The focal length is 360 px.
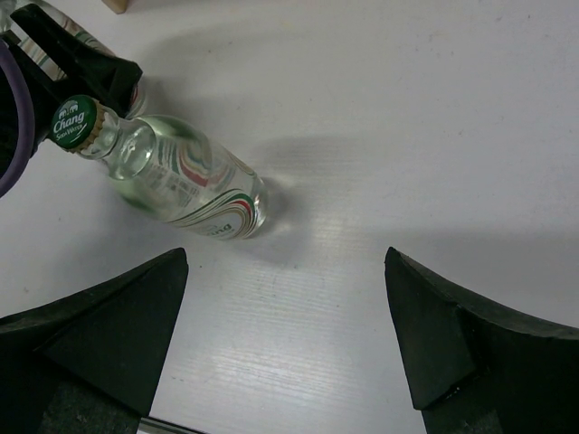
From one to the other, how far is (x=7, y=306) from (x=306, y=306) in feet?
1.12

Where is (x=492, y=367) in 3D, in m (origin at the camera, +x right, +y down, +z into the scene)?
(0.037, 0.029, 0.066)

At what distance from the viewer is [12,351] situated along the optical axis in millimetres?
60

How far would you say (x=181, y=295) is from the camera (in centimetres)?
14.5

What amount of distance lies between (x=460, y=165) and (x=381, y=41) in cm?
13.2

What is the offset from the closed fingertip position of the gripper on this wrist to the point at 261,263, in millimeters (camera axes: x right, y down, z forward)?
(-24, 21, 144)

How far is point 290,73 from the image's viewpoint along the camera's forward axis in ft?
1.07

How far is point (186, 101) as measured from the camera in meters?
0.36

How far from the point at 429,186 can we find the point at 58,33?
31.4 centimetres

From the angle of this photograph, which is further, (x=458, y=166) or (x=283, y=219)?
(x=283, y=219)

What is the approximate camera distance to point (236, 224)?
253mm

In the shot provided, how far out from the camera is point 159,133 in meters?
0.19

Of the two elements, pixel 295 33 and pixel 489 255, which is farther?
pixel 295 33

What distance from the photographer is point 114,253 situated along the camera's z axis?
1.142ft

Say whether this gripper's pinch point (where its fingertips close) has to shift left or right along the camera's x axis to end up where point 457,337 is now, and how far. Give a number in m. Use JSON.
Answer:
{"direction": "right", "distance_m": 0.042}

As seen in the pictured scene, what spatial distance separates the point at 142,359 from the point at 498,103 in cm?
27.8

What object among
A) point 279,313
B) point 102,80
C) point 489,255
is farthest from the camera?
point 102,80

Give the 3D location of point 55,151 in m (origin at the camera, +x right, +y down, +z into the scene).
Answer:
(-0.286, -0.075, 0.416)

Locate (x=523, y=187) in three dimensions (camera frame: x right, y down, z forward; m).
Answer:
(0.155, -0.019, 0.241)

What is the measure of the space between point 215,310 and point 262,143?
0.15 metres

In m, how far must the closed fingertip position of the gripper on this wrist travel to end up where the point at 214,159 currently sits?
0.10

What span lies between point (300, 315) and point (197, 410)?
0.377 ft

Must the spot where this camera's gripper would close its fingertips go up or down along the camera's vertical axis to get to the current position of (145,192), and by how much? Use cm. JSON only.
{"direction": "up", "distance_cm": 3.1}

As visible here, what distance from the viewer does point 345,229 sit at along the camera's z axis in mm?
276

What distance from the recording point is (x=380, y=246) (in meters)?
0.26

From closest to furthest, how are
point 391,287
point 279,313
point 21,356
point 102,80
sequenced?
point 21,356 < point 391,287 < point 279,313 < point 102,80
